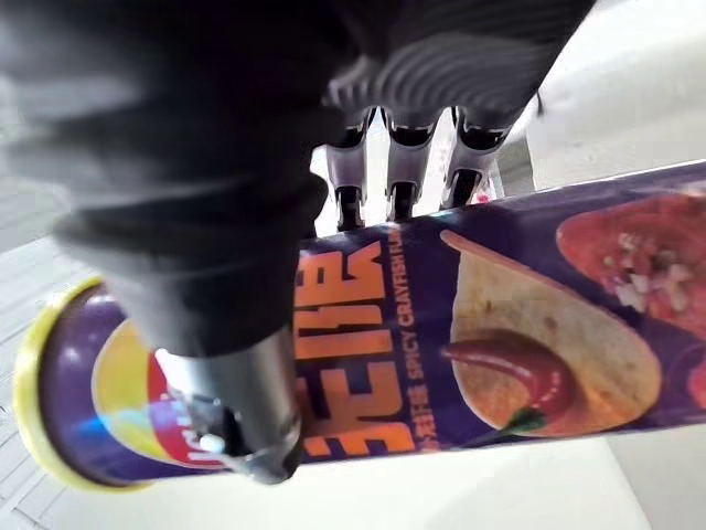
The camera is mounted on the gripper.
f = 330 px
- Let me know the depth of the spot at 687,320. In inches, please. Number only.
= 3.3
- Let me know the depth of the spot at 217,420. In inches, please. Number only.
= 2.7
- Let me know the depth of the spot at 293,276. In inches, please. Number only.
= 2.5
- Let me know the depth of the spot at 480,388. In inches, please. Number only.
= 3.5
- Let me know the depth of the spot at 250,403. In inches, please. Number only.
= 2.7
